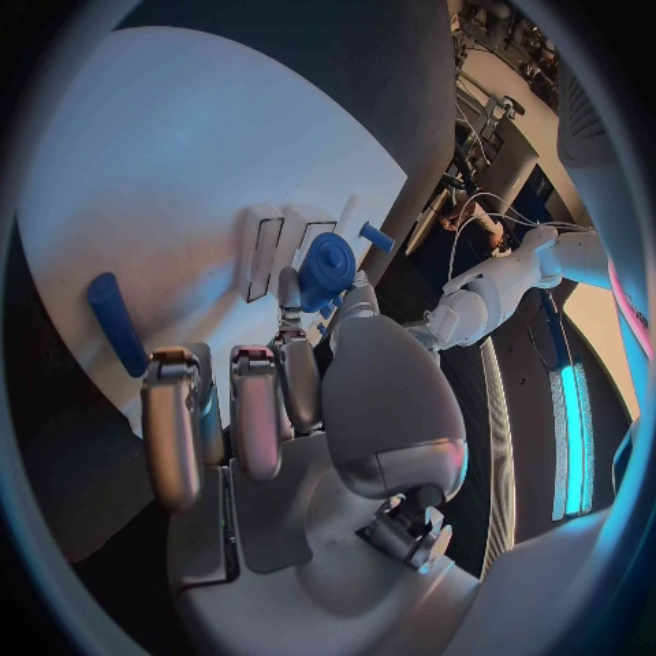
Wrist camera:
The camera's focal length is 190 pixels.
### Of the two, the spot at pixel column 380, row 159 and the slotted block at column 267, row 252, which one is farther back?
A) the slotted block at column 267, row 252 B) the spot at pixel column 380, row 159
B

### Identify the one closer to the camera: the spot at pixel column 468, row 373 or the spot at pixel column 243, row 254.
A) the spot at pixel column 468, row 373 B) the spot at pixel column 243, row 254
B

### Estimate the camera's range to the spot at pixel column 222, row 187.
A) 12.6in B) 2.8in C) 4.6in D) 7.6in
B

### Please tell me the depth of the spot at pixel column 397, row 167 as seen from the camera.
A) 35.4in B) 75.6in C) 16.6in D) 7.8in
D

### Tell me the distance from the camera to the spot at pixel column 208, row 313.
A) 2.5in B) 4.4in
B

